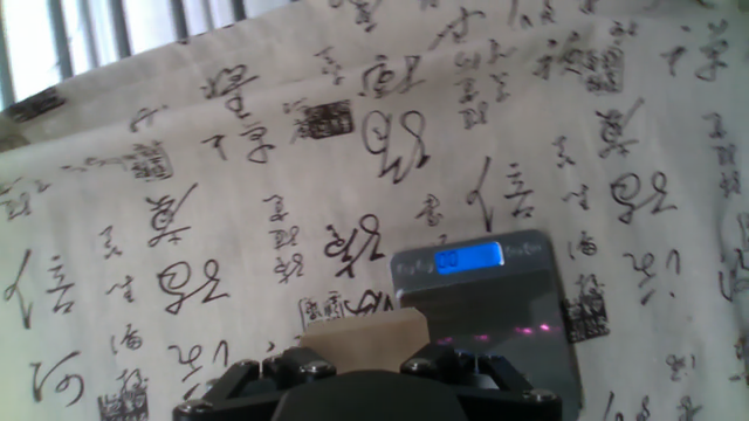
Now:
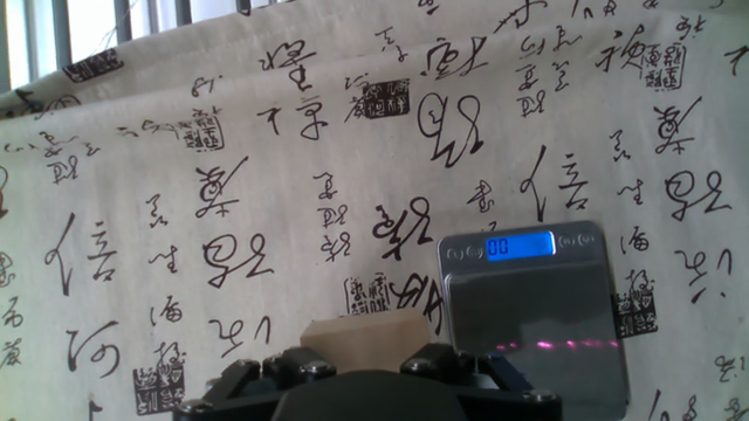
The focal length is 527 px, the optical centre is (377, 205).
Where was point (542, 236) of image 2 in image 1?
[490, 247]
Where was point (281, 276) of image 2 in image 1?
[236, 300]
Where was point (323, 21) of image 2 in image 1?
[264, 45]
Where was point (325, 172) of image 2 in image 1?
[275, 194]
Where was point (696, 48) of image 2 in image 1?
[633, 51]
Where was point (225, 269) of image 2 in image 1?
[181, 296]
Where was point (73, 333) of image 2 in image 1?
[36, 365]
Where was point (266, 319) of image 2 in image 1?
[223, 343]
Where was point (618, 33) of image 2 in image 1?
[552, 42]
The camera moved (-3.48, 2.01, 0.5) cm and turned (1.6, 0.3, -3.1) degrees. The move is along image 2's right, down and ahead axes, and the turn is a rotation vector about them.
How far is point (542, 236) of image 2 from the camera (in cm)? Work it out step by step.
Same point in image 1: (490, 247)
Lens distortion: small
Without the rotation = (490, 247) rotated by (-1.6, -0.3, 3.1) degrees = (485, 268)
Parallax in x = 485 − 542 = -57 px
Pixels from centre = 485 − 377 = 108 px
Depth = (focal length × move right − pixels from centre × move ahead) ÷ parallax = (527 × (-3.48) − 108 × 0.5) ÷ (-57) = (-1833.96 − 54) ÷ (-57) = -1887.96 ÷ (-57) = 33.1 cm
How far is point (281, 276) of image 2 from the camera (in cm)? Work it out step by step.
Same point in image 1: (236, 300)
Lens distortion: small
Without the rotation = (236, 300) rotated by (-1.6, -0.3, 3.1) degrees = (227, 308)
Parallax in x = 227 − 281 = -54 px
Pixels from centre = 227 − 377 = -150 px
Depth = (focal length × move right − pixels from centre × move ahead) ÷ parallax = (527 × (-3.48) − (-150) × 0.5) ÷ (-54) = (-1833.96 − (-75)) ÷ (-54) = -1758.96 ÷ (-54) = 32.6 cm
